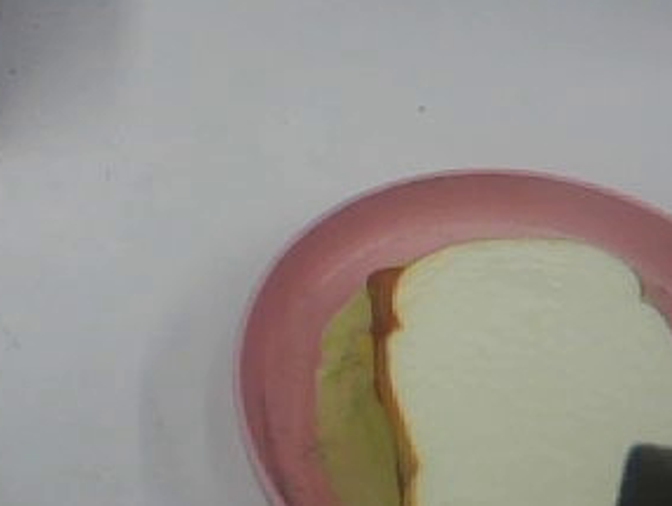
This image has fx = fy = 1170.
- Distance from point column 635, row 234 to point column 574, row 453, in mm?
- ~129 mm
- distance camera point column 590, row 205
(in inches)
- ~19.3 in
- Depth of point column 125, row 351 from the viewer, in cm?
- ~45.9 cm
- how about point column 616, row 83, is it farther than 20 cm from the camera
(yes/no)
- Yes
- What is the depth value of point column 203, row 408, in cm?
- ~44.1 cm
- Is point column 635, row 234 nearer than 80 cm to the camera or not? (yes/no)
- Yes
